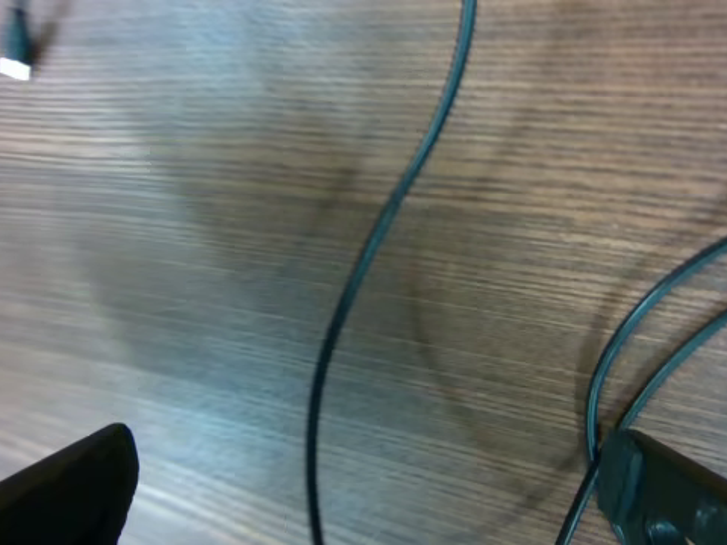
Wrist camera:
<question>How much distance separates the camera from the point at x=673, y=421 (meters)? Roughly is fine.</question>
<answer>Close to 0.14 m.</answer>
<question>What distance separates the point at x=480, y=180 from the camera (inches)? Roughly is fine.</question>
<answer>Depth: 6 in.</answer>
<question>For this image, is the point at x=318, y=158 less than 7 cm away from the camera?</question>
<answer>nope</answer>
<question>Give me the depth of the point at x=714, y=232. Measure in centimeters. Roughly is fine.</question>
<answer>Depth: 13 cm.</answer>
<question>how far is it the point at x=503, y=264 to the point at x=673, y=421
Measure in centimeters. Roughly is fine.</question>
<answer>My estimate is 7 cm.</answer>
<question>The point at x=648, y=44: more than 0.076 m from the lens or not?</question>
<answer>yep</answer>
